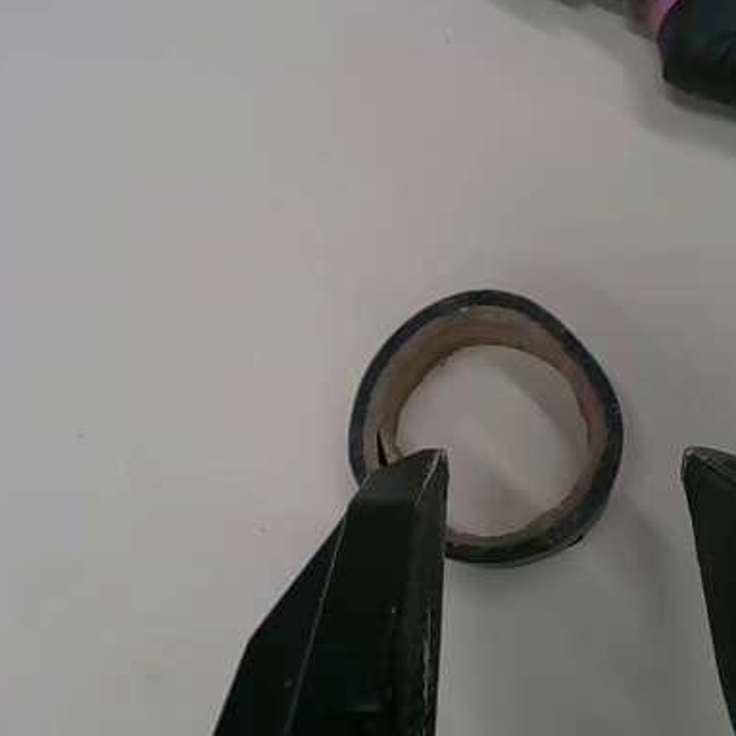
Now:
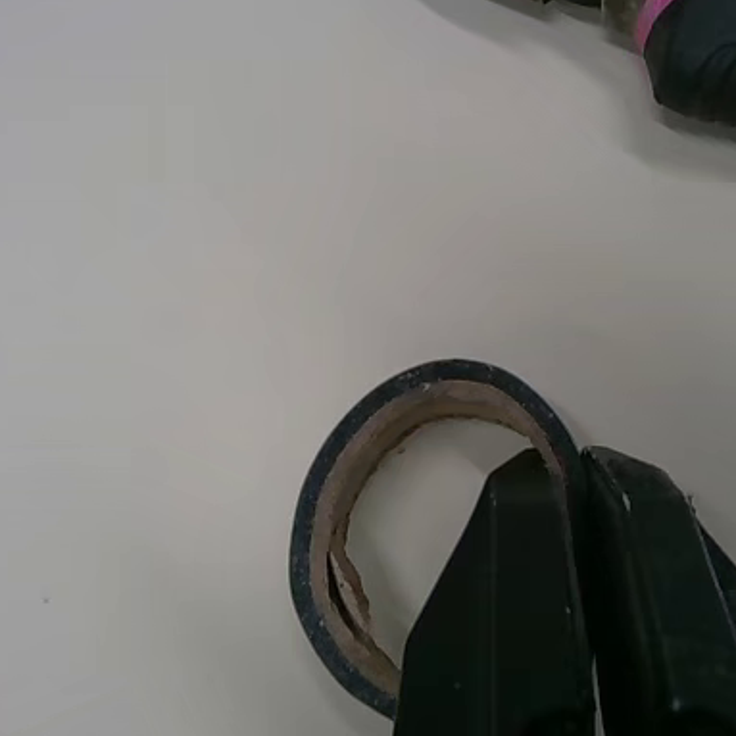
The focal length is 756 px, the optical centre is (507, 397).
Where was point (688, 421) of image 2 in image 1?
[671, 341]
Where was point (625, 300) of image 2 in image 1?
[627, 242]
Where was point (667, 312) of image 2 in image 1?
[661, 253]
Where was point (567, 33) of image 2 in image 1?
[594, 20]
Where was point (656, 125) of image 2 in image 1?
[663, 101]
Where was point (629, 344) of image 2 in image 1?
[627, 278]
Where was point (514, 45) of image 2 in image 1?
[548, 28]
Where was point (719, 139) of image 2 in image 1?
[715, 115]
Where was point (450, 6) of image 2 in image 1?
out of view
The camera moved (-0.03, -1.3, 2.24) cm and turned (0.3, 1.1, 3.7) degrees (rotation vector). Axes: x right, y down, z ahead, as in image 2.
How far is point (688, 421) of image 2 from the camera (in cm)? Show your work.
Match in image 1: (671, 341)
Lens distortion: small
Without the rotation = (671, 341) rotated by (-0.3, -1.1, -3.7) degrees = (652, 335)
Shift in y = 335 - 421 = -86 px
Pixels from centre = 335 - 397 = -62 px
Depth = (focal length * move down - pixels from centre * move ahead) / shift = (756 * (-1.3) - (-62) * 2.24) / (-86) = (-982.8 - (-138.88)) / (-86) = -843.92 / (-86) = 9.8 cm
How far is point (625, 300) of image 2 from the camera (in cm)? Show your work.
Match in image 1: (627, 242)
Lens distortion: small
Without the rotation = (627, 242) rotated by (-0.3, -1.1, -3.7) degrees = (602, 240)
Shift in y = 240 - 300 = -60 px
Pixels from centre = 240 - 397 = -157 px
Depth = (focal length * move down - pixels from centre * move ahead) / shift = (756 * (-1.3) - (-157) * 2.24) / (-60) = (-982.8 - (-351.68)) / (-60) = -631.12 / (-60) = 10.5 cm
